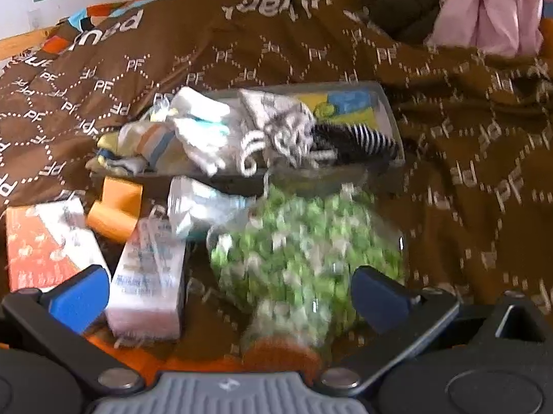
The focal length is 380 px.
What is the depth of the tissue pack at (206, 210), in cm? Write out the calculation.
Actual size: about 4.5 cm
Opposite edges: (198, 239), (213, 188)
Apparent size = sqrt((213 - 198)^2 + (239 - 188)^2) = 53 px
Distance = focal length * actual size / apparent size = 380 * 4.5 / 53 = 32.3 cm
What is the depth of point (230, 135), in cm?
39.8
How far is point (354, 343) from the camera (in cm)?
21.5
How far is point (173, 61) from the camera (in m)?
0.69
